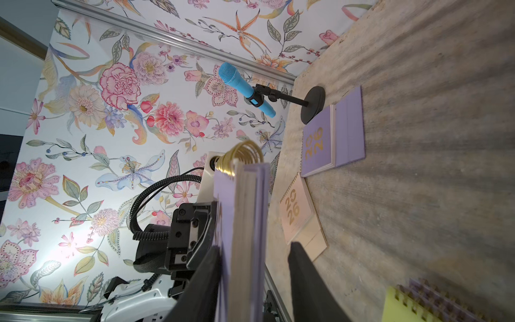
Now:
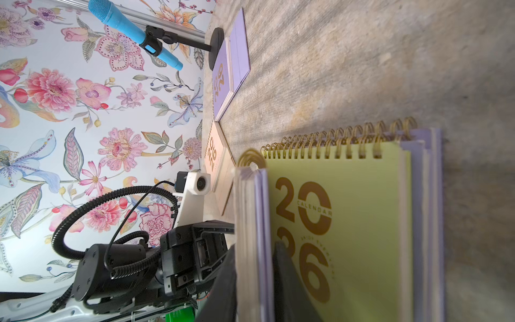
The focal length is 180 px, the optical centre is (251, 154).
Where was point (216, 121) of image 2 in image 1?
[303, 177]
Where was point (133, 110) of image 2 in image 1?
[222, 140]
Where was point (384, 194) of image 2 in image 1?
out of view
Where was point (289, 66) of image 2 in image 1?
[438, 197]
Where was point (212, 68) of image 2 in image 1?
[304, 122]
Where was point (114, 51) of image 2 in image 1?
[217, 89]
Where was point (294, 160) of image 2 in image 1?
out of view
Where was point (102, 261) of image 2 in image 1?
moved
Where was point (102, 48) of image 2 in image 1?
[209, 87]
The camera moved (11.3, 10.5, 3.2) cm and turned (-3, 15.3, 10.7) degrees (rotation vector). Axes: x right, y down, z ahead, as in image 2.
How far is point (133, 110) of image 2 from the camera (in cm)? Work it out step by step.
In image 1: (222, 140)
Lens distortion: small
Without the rotation = (222, 140) rotated by (3, -15.3, -10.7) degrees = (166, 140)
Shift in x = 166 - 133 = 33 px
Pixels from centre = 166 - 251 = -85 px
Depth = (focal length × move right - pixels from centre × move ahead) / shift = (180 × 11.3 - (-85) × 3.2) / 33 = (2034 - (-272)) / 33 = 2306 / 33 = 69.9 cm
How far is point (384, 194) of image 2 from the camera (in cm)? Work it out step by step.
In image 1: out of view, so can't triangulate
Estimated depth ≈ 9.2 cm
